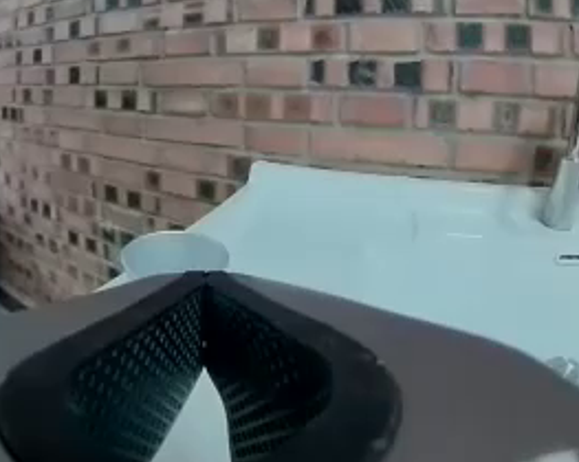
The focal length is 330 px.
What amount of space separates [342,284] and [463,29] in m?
0.418

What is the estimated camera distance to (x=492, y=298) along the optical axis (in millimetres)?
375

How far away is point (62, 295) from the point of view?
3.245 ft

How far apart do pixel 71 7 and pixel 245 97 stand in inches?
21.45

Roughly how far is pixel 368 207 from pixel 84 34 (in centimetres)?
74.4

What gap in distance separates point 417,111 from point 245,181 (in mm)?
332

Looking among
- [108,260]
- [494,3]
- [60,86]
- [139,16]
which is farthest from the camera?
[108,260]

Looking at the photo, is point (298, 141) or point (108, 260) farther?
point (108, 260)

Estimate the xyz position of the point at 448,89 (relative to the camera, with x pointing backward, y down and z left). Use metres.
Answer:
(-0.489, -0.204, -0.261)

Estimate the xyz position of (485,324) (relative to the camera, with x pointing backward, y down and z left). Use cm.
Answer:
(-34.2, 10.2, -19.6)

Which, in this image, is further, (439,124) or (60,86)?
(60,86)

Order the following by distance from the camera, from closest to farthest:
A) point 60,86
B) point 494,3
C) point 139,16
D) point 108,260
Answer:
point 494,3
point 139,16
point 60,86
point 108,260

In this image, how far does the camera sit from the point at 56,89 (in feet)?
2.228

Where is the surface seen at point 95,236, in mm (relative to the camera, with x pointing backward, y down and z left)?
(-827, 43, 517)

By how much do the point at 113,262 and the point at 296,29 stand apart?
29.31 inches

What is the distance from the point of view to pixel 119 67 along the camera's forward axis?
0.606 m

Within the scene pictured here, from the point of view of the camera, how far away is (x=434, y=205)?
0.528 meters

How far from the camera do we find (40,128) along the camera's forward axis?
746 mm

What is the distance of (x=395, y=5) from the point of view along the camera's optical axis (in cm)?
44.8

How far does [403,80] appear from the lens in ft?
1.633

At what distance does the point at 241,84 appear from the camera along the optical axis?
56.0 cm

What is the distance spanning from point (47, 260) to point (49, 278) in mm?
72

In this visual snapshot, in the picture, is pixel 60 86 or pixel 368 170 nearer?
pixel 368 170
